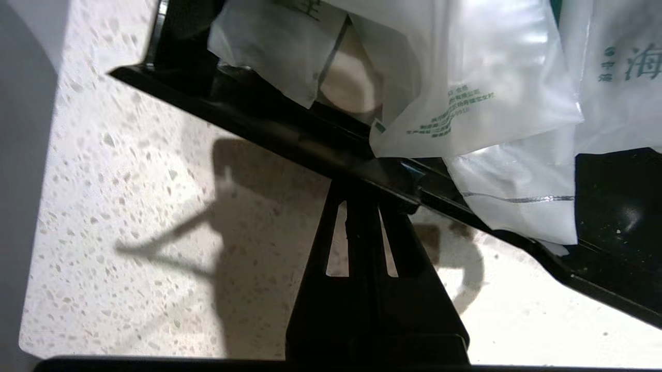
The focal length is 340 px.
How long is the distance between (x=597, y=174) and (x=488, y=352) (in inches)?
3.87

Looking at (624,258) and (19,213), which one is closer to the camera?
(624,258)

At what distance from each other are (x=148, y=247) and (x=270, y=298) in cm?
6.6

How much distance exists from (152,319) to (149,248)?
1.73 inches

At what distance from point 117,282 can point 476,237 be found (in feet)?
0.591

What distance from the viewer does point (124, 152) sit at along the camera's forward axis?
151mm

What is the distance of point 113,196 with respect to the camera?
15.8cm

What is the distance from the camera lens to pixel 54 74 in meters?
0.142

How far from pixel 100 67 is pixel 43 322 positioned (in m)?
0.150

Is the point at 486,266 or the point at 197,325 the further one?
the point at 197,325

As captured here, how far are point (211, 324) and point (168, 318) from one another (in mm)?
23

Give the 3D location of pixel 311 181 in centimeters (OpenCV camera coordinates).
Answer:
(-0.8, -0.4, 14.8)

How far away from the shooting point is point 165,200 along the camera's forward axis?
6.17 inches

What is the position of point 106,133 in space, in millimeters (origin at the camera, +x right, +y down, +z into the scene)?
(-100, -25, 149)

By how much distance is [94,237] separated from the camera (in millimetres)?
166

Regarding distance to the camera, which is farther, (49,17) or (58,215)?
(58,215)

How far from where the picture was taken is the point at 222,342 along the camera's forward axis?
0.180 meters

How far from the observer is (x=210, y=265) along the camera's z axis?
6.52 inches

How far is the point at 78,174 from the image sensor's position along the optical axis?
156mm

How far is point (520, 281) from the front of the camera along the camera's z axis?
0.508 ft

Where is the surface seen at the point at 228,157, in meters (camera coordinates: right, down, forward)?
(-0.045, -0.014, 0.148)
